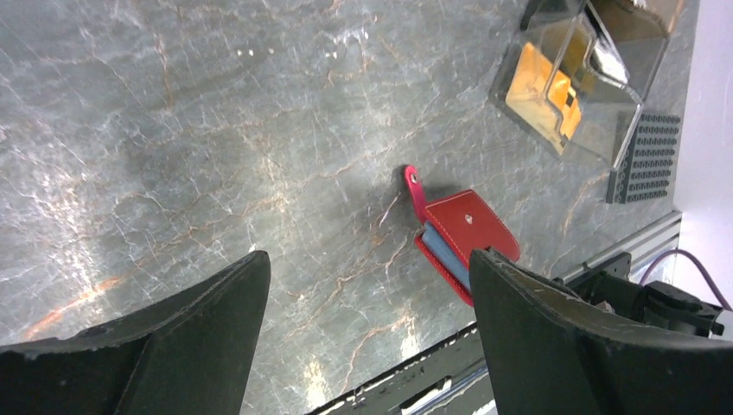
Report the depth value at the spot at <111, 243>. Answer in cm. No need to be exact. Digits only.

22

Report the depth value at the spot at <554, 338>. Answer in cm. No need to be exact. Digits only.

8

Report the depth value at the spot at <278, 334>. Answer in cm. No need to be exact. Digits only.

29

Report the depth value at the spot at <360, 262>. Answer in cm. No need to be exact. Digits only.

32

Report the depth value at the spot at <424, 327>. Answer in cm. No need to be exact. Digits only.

38

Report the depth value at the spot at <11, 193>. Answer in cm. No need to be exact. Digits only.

19

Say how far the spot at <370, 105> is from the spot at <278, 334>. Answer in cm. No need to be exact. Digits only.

19

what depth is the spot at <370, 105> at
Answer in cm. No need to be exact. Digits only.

29

